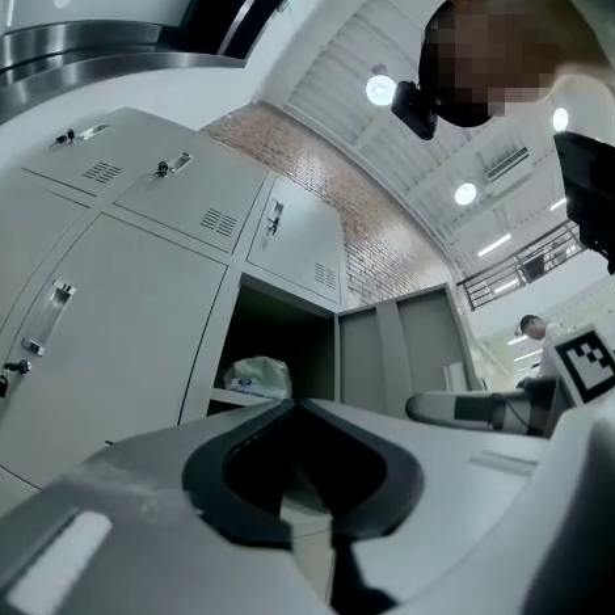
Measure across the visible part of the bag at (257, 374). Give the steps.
Real size ≈ 13.6 cm
Edges: (229, 369), (292, 382)
Size in pixels = sqrt((292 - 229)^2 + (382 - 369)^2) = 64 px
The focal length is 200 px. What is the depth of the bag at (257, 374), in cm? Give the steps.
Distance from the camera = focal length * real size / size in pixels = 200 * 13.6 / 64 = 42.5 cm
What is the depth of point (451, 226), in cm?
406.3
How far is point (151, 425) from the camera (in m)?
0.194
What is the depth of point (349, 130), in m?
3.032
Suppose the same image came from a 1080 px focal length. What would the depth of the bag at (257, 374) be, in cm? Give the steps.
Distance from the camera = focal length * real size / size in pixels = 1080 * 13.6 / 64 = 229.5 cm
